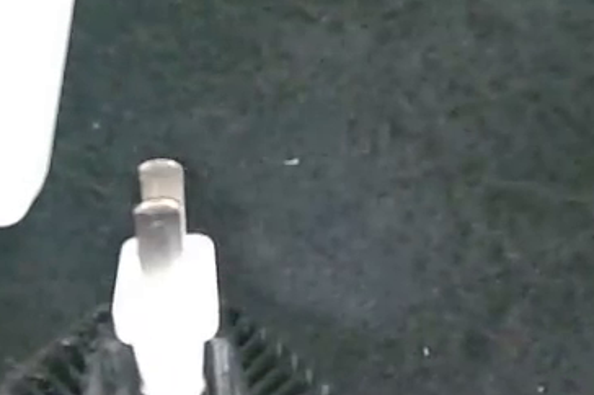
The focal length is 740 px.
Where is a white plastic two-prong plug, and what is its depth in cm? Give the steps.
Position in the image: (167, 288)
Opposite edges: (113, 317), (219, 317)
Span in pixels = 219 - 113 = 106 px
Physical span: about 1.6 cm
Depth = focal length * physical span / span in pixels = 740 * 1.6 / 106 = 11.2 cm
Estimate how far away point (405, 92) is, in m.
0.111
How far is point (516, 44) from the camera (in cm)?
11.0
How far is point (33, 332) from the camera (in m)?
0.123
